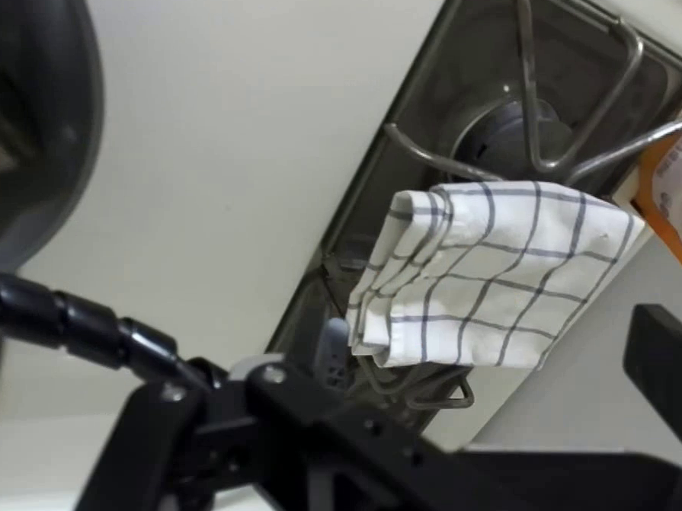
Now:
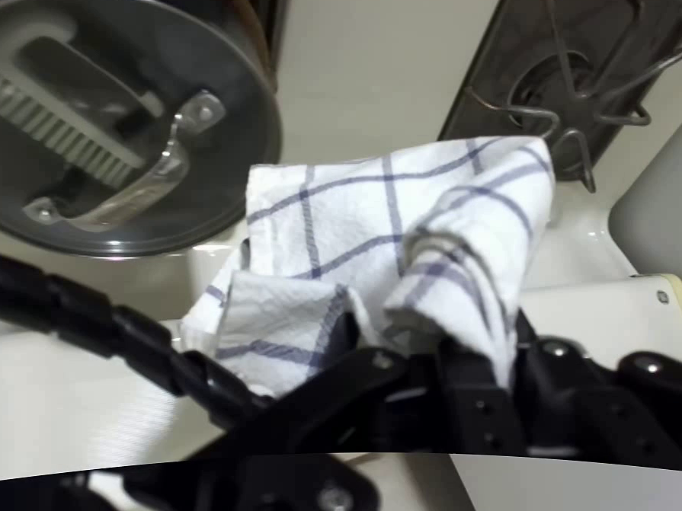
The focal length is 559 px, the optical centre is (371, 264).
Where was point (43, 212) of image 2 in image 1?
out of view
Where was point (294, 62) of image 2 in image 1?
[26, 352]
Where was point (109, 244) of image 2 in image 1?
out of view
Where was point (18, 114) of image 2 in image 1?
out of view
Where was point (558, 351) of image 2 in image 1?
on the gripper
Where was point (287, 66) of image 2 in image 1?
[17, 356]
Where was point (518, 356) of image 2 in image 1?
on the gripper
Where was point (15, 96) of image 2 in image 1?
out of view
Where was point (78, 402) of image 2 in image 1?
out of view
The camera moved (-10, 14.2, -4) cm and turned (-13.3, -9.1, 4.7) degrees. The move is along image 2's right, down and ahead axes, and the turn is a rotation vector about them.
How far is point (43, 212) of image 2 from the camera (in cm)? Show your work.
Same point in image 1: out of view, so can't triangulate
Estimated depth ≈ 29.1 cm
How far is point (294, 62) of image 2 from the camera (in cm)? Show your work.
Same point in image 1: (26, 352)
Lens distortion: small
Without the rotation = (26, 352) rotated by (13.3, 9.1, -4.7) degrees = (145, 242)
Disparity in y = 242 - 62 = 180 px
Pixels from centre = 242 - 264 = -22 px
Depth = (focal length · move down - pixels from centre · move ahead) / disparity = (559 · 14.2 - (-22) · (-4)) / 180 = (7937.8 - 88) / 180 = 7849.8 / 180 = 43.6 cm
